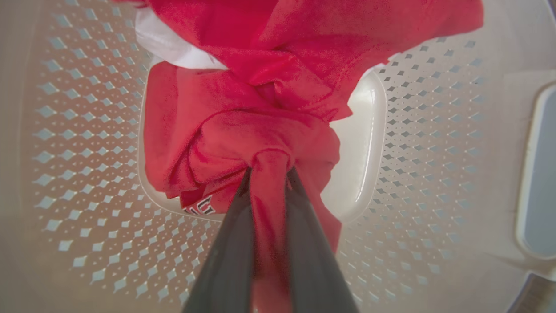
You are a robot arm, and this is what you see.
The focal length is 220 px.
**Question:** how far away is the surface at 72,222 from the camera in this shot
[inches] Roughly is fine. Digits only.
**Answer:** 5

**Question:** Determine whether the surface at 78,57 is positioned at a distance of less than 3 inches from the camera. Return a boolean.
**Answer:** False

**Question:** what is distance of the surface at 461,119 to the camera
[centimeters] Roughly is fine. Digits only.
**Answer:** 17

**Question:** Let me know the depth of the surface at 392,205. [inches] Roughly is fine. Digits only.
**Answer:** 9

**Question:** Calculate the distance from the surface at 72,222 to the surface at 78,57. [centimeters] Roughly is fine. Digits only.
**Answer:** 11

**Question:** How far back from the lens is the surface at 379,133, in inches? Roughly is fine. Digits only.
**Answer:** 10

